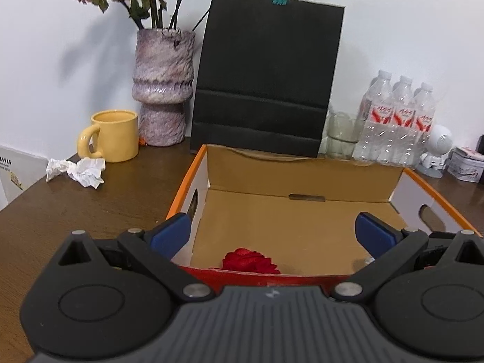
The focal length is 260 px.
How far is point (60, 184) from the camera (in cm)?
30.3
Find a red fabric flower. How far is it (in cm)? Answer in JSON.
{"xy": [251, 261], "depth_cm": 19.5}
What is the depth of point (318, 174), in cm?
38.7
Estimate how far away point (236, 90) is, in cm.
47.0
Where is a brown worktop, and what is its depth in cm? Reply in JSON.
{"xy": [84, 217], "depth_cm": 25.8}
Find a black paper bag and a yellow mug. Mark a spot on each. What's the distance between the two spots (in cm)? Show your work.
Black paper bag: at (264, 75), depth ≈ 46.3 cm
Yellow mug: at (113, 141), depth ≈ 39.1 cm
Gap across the image ≈ 28.9 cm
Depth gap = 46.3 - 39.1 = 7.2 cm
Total distance = sqrt(gap across the image^2 + depth gap^2) = sqrt(28.9^2 + 7.2^2) = 29.8 cm
